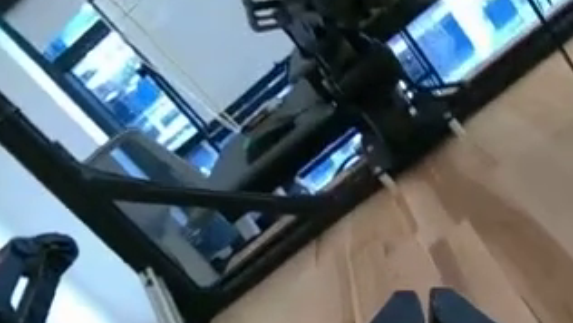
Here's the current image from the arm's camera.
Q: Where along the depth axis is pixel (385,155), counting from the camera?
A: approx. 745mm
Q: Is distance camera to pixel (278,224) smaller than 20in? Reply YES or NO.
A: NO
